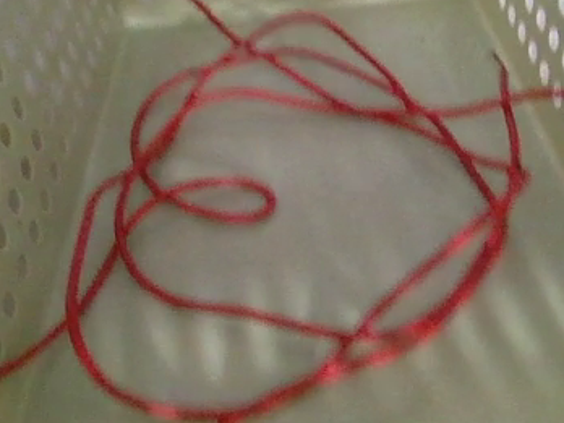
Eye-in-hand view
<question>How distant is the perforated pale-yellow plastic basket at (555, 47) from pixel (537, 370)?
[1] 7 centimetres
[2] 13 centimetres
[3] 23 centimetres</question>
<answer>[2] 13 centimetres</answer>
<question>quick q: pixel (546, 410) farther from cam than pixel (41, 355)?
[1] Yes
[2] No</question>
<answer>[2] No</answer>
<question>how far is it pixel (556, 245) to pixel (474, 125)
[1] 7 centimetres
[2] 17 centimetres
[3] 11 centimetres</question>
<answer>[1] 7 centimetres</answer>
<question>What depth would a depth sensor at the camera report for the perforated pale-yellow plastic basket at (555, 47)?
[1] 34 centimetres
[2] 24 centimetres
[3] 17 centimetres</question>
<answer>[2] 24 centimetres</answer>
